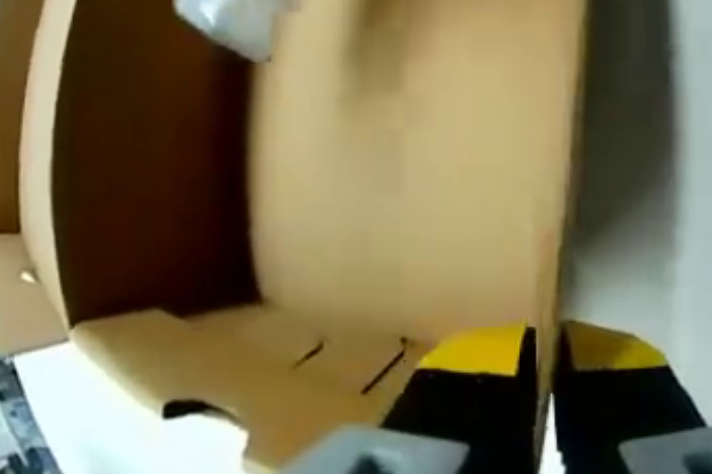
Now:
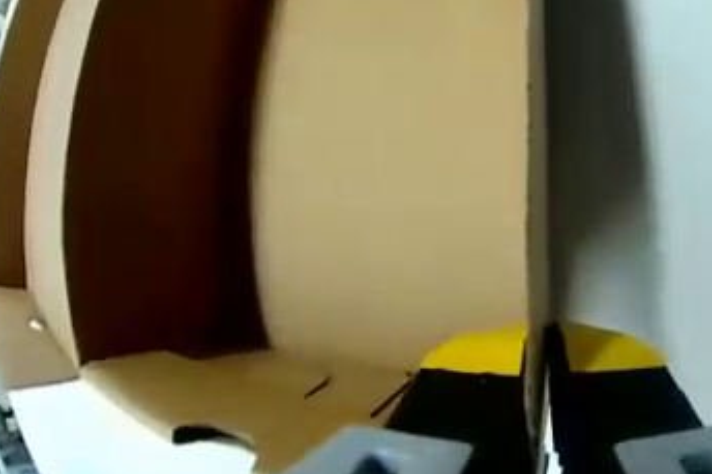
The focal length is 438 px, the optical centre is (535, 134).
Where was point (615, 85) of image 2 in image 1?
[649, 63]
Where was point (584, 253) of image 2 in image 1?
[594, 234]
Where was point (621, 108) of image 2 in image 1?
[653, 88]
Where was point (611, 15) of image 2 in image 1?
out of view
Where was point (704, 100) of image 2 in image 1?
out of view
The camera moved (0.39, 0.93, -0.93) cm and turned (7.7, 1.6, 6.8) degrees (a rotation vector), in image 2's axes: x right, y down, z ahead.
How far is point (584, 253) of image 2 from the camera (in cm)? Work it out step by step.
Match in image 1: (594, 234)
Lens distortion: small
Without the rotation = (594, 234) rotated by (-7.7, -1.6, -6.8) degrees = (599, 290)
Disparity in y = 290 - 253 = 37 px
Pixels from centre = 290 - 134 = 156 px
Depth = (focal length · move down - pixels from centre · move ahead) / disparity = (438 · 0.93 - 156 · (-0.93)) / 37 = (407.34 - (-145.08)) / 37 = 552.42 / 37 = 14.9 cm
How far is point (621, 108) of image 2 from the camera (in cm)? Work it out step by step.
Match in image 1: (653, 88)
Lens distortion: small
Without the rotation = (653, 88) rotated by (-7.7, -1.6, -6.8) degrees = (636, 134)
Disparity in y = 134 - 108 = 26 px
Pixels from centre = 134 - 134 = 0 px
Depth = (focal length · move down - pixels from centre · move ahead) / disparity = (438 · 0.93 - 0 · (-0.93)) / 26 = (407.34 - 0) / 26 = 407.34 / 26 = 15.7 cm
